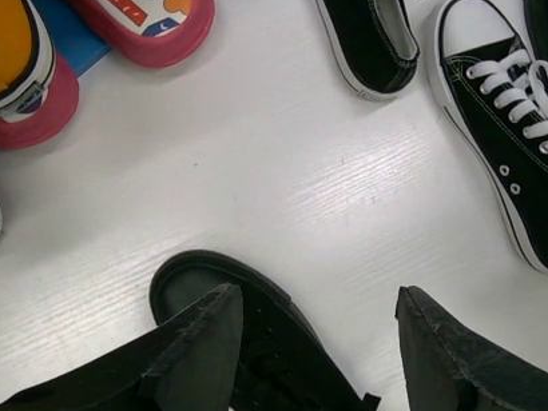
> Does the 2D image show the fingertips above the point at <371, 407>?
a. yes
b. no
a.
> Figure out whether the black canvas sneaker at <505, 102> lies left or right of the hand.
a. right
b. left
a.
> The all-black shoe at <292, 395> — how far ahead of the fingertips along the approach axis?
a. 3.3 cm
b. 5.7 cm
b.
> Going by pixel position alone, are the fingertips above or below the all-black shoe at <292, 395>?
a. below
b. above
b.
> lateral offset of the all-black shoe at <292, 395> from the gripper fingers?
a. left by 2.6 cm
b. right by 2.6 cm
a.
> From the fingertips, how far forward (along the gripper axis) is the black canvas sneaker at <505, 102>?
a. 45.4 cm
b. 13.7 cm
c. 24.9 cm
c.
